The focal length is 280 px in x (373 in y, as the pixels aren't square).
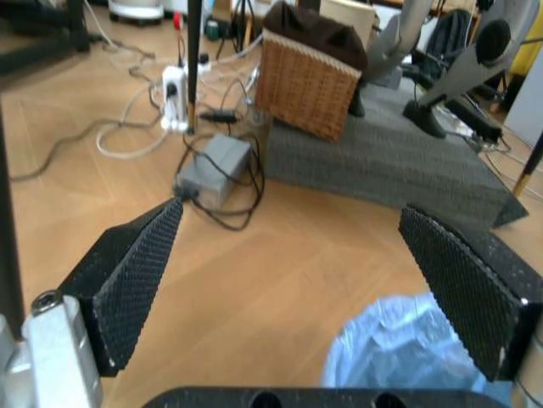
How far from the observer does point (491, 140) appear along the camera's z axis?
3.670 ft

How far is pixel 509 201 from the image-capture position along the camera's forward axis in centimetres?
89.9

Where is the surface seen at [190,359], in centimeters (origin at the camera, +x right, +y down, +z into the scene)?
(-13.7, 20.1, 47.6)

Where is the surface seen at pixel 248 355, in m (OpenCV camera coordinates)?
(-0.038, 0.204, 0.495)

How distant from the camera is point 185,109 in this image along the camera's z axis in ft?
3.229

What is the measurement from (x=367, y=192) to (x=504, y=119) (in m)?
1.496

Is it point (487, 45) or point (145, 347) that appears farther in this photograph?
point (487, 45)

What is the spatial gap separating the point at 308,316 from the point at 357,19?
37.82 inches

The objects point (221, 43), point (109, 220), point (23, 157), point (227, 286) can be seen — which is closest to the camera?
point (227, 286)

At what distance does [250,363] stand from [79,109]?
3.284ft

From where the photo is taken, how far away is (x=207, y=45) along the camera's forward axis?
1914mm

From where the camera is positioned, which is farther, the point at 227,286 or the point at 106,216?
the point at 106,216

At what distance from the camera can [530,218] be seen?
37.41 inches

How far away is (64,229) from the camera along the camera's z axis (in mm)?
629

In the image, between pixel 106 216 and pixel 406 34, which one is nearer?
pixel 106 216

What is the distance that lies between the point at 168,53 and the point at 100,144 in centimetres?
93.6

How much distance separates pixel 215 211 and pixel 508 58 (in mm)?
948

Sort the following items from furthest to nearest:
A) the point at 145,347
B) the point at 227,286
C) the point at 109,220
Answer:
the point at 109,220 → the point at 227,286 → the point at 145,347

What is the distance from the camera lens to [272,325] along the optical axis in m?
0.541

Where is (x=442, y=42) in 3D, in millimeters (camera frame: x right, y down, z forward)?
(1254, -880, 1961)

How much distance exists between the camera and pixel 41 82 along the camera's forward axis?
3.764 feet

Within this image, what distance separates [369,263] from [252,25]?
69.01 inches

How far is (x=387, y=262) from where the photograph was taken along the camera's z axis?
70.8 centimetres
